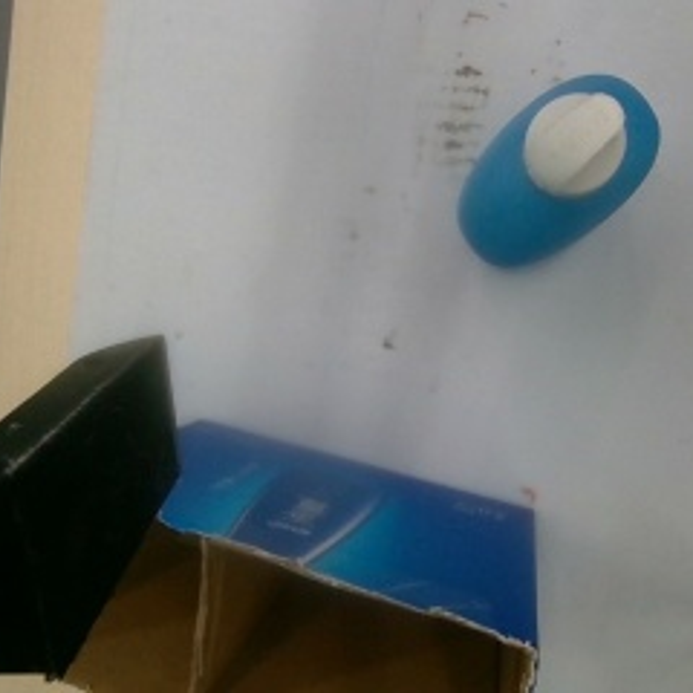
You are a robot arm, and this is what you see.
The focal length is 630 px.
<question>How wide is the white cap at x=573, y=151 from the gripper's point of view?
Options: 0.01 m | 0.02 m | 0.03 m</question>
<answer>0.03 m</answer>
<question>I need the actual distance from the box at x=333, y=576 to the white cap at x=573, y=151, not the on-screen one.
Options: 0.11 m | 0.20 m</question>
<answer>0.20 m</answer>
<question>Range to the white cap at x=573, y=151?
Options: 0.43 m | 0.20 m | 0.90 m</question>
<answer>0.20 m</answer>
